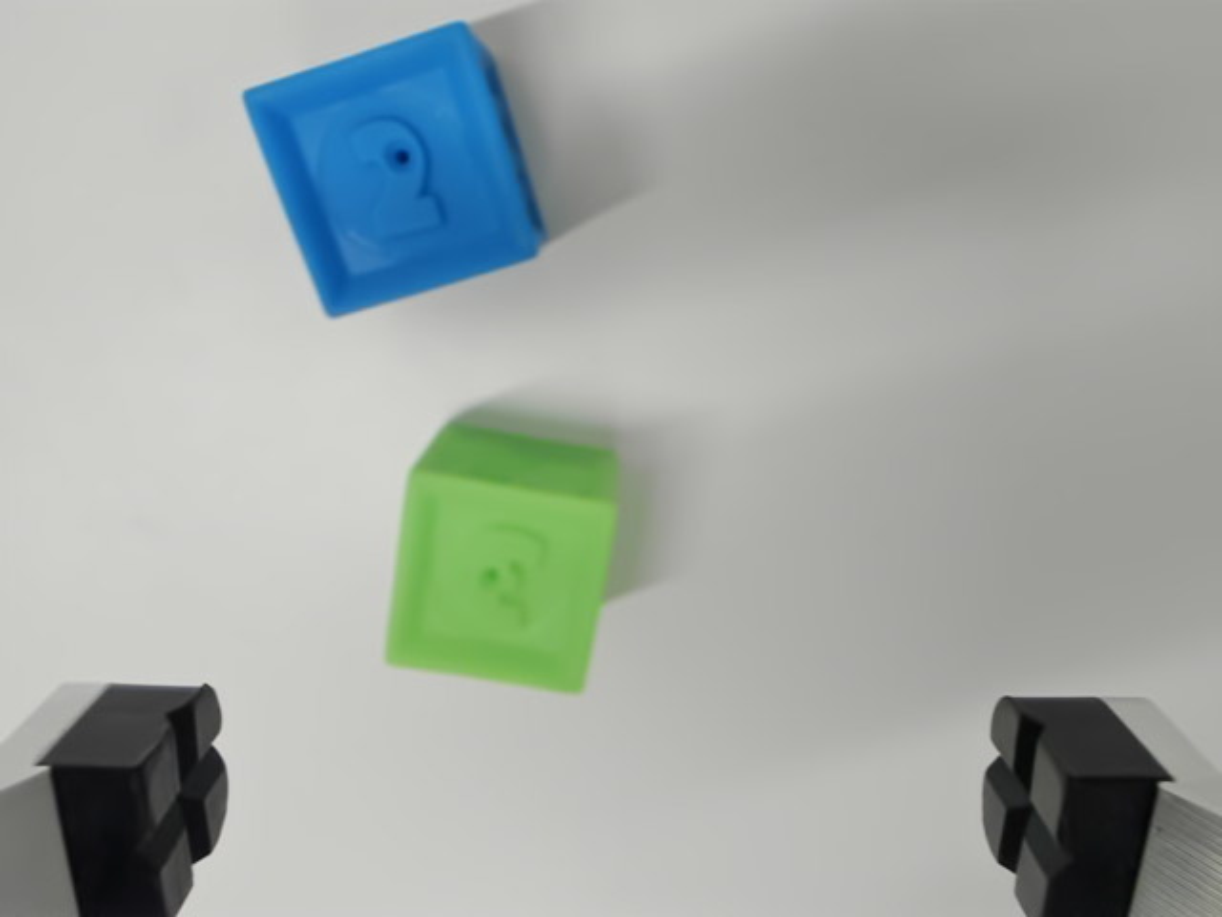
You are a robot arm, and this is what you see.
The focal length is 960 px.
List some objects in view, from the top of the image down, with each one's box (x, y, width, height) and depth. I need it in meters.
1. blue cube block: [244, 23, 302, 292], 0.226 m
2. green cube block: [388, 424, 229, 268], 0.250 m

